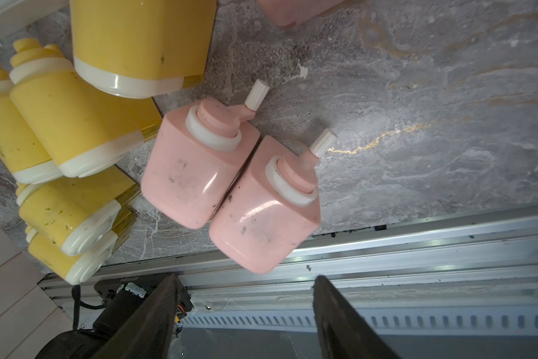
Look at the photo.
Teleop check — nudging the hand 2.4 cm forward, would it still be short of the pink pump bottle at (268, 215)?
Yep
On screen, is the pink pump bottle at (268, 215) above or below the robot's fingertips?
Above
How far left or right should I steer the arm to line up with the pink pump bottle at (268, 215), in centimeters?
Right: 1.1 cm
